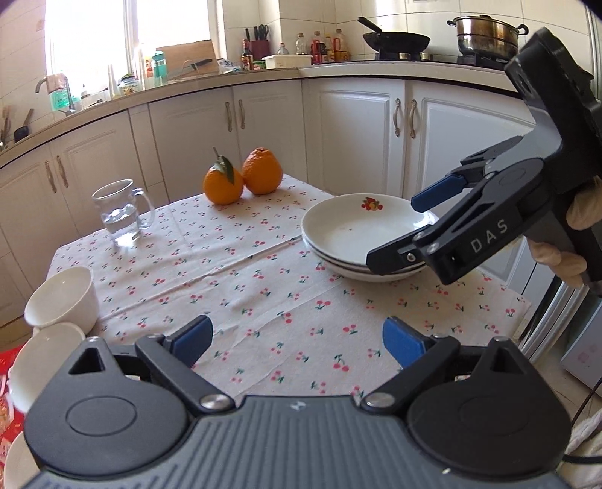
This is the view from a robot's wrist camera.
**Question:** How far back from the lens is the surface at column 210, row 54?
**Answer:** 126.7 cm

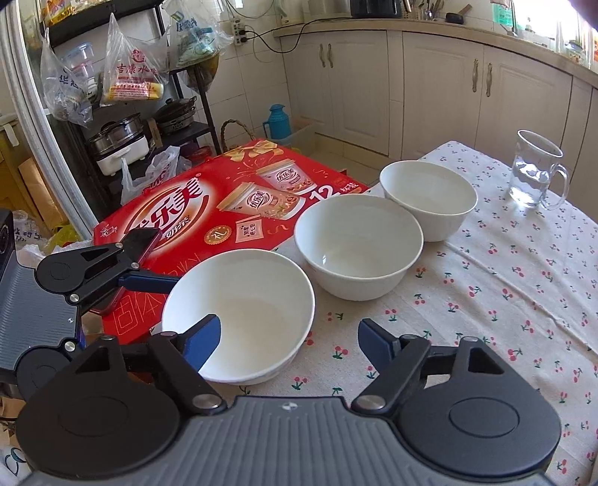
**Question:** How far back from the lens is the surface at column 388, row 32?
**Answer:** 86.9 cm

